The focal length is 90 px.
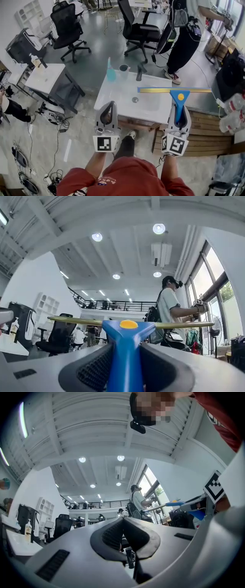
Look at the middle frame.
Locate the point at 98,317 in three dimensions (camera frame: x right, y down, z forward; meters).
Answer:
(-2.002, 1.887, 7.300)

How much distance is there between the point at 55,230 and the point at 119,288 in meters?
6.48

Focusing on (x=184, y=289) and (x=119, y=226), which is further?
(x=184, y=289)

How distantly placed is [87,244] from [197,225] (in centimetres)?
586.2

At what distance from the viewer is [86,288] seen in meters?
8.39

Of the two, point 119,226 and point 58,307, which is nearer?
point 119,226

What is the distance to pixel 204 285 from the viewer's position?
11.271 feet

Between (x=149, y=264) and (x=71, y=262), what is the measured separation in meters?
6.20

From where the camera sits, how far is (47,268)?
3410 millimetres

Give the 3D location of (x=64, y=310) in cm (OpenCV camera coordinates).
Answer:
(-303.2, 84.2, 436.6)

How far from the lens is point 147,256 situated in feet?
18.17

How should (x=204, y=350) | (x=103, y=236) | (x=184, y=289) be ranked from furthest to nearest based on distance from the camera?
(x=184, y=289), (x=103, y=236), (x=204, y=350)

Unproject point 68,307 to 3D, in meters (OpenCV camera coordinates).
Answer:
(-2.999, 0.724, 4.682)

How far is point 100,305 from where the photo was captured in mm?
8283

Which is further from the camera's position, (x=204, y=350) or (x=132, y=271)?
(x=132, y=271)

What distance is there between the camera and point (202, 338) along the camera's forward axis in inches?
123.32

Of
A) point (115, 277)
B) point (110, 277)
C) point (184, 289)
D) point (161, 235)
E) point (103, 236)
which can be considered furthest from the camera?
point (110, 277)

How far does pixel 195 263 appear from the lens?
13.384 ft

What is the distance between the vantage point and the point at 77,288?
8.67 metres

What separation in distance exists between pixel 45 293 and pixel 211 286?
22.294 feet

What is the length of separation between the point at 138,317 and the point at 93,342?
3506 mm

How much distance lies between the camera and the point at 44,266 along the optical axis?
330.7cm

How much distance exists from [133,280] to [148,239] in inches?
143.38
